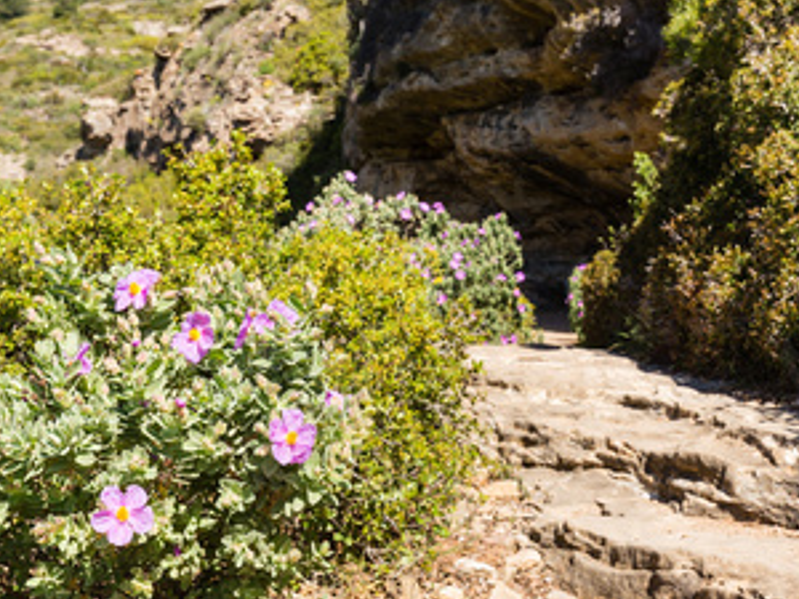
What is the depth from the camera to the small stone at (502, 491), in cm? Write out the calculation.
Edges: (480, 489), (519, 490)
True size parallel to the image plane ≈ 27.6 cm
Size in the image = sqrt((519 - 480)^2 + (490 - 489)^2) = 39 px
Focal length ≈ 810 px
Distance from the camera = focal length * true size / size in the image = 810 * 27.6 / 39 = 573.2 cm
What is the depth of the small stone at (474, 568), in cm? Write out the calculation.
Edges: (452, 565), (496, 569)
True size parallel to the image plane ≈ 25.2 cm
Size in the image = sqrt((496 - 452)^2 + (569 - 565)^2) = 44 px
Distance from the camera = focal length * true size / size in the image = 810 * 25.2 / 44 = 463.9 cm
